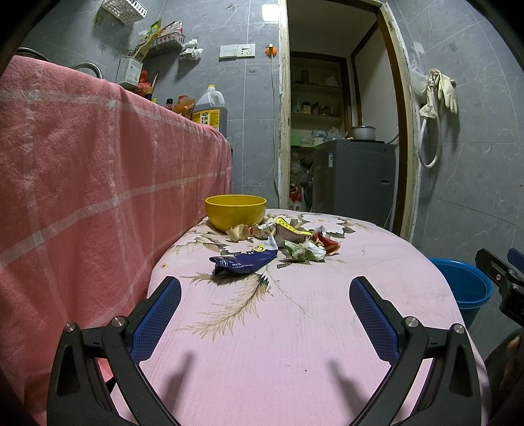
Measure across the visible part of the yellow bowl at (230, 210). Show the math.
True size ≈ 12.3 cm
Edges: (207, 214), (265, 209)
Apparent size = sqrt((265 - 207)^2 + (214 - 209)^2) = 58 px
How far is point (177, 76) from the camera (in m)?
0.741
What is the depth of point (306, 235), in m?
0.320
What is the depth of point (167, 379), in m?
0.097
